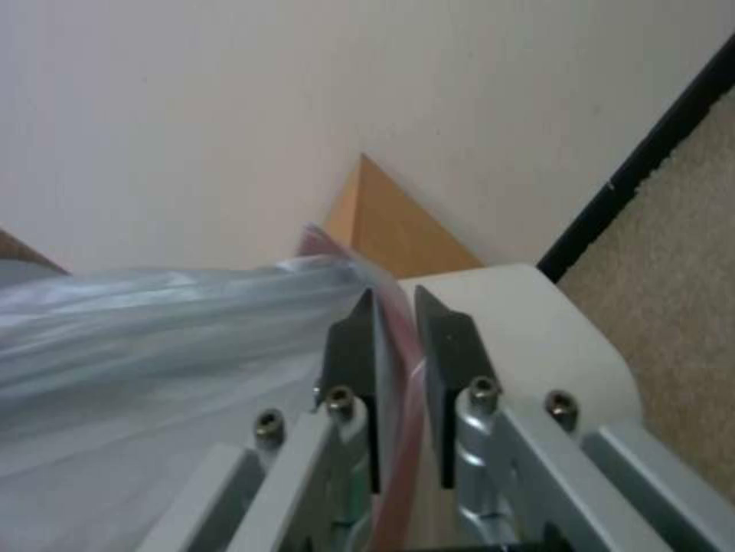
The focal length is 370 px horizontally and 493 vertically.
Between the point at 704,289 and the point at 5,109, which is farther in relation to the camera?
the point at 5,109

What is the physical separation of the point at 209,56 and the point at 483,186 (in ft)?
1.624

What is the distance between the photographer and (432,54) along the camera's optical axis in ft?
1.939

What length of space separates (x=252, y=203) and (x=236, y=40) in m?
0.211

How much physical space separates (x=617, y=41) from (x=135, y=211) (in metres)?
0.871

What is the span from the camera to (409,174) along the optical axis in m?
0.671

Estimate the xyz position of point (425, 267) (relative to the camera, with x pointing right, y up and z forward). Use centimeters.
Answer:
(7.9, 1.1, 52.6)

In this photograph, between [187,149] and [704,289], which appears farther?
[187,149]

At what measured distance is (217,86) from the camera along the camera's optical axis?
2.024ft

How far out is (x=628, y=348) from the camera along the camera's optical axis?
0.575 m

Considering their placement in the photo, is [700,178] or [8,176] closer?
[700,178]

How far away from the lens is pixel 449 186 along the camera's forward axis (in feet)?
2.231

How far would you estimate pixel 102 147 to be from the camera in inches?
26.07

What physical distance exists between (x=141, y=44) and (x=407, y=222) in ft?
1.568

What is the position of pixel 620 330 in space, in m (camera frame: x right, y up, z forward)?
(0.407, -0.063, 0.598)

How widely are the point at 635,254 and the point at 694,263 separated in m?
0.090

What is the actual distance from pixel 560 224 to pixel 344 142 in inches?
16.60

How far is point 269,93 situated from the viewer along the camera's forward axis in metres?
0.620

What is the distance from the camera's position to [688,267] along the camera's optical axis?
548 mm

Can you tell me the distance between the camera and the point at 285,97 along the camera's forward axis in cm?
62.2

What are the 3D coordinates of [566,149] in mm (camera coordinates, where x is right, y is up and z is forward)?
(345, 170, 648)
